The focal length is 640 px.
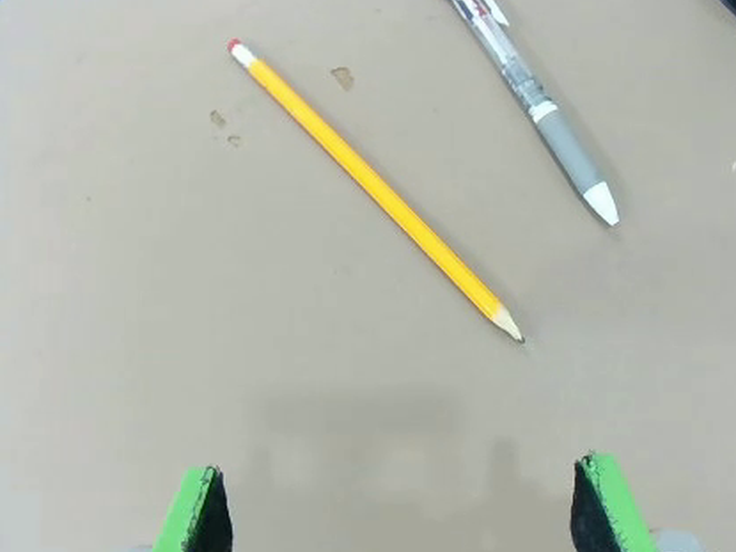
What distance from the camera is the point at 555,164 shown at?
0.816ft

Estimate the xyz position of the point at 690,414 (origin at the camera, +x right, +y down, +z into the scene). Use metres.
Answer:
(0.125, 0.053, 0.224)

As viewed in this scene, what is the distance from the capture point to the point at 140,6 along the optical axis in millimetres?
296

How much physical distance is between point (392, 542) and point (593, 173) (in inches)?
6.46

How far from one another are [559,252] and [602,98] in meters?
0.070

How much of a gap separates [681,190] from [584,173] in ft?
0.142

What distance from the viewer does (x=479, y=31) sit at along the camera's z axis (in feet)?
0.844

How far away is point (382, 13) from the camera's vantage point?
272 millimetres

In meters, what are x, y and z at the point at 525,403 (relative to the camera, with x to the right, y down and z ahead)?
(0.060, 0.048, 0.236)

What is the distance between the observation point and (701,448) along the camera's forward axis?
0.727ft

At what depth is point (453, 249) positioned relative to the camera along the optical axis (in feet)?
0.822

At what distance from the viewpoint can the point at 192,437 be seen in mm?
256

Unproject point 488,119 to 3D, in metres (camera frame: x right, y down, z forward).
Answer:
(0.049, -0.064, 0.256)

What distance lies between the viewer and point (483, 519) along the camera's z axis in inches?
9.13

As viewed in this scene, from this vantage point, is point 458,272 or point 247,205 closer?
point 458,272

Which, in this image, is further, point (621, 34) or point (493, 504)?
point (621, 34)

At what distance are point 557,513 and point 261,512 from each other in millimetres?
118

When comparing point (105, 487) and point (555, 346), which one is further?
point (105, 487)

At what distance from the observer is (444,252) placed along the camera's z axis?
24.6cm

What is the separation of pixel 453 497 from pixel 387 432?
3.6 centimetres

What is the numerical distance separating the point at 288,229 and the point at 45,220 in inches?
4.96
